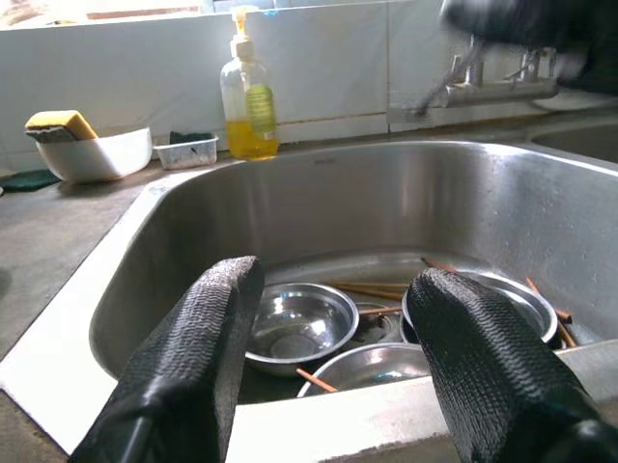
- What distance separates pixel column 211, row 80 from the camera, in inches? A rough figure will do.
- 22 in.
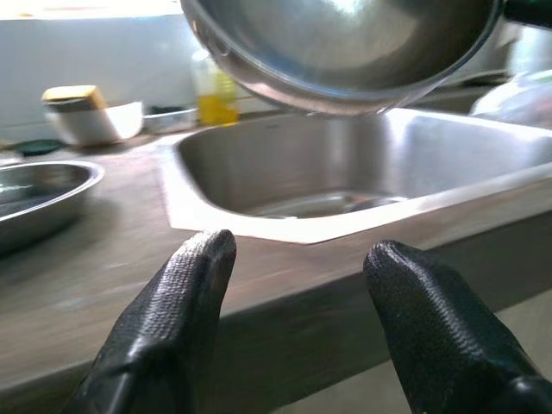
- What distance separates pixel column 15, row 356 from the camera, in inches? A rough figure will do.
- 6 in.
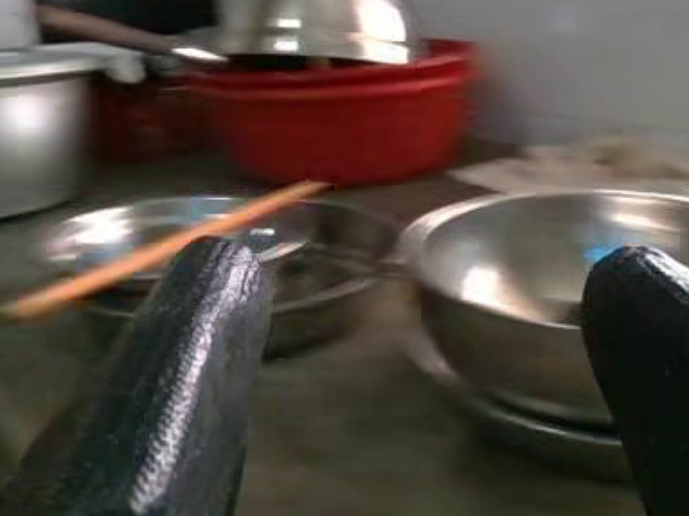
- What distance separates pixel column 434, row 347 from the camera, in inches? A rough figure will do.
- 10 in.
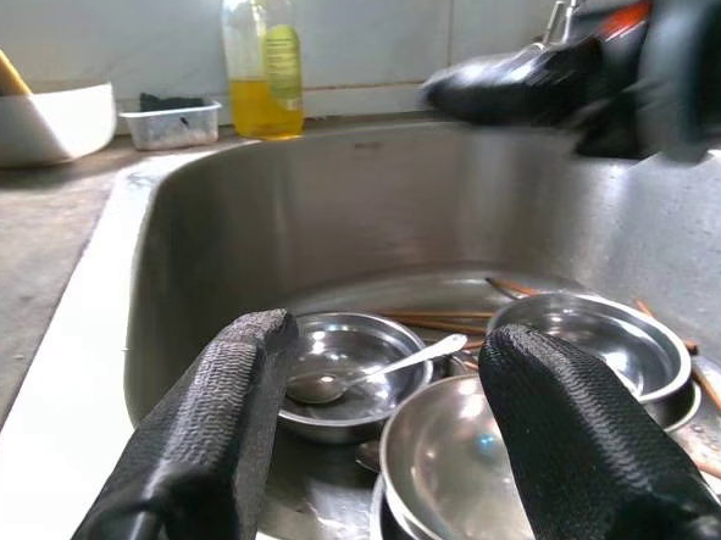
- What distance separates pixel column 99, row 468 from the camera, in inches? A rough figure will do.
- 5 in.
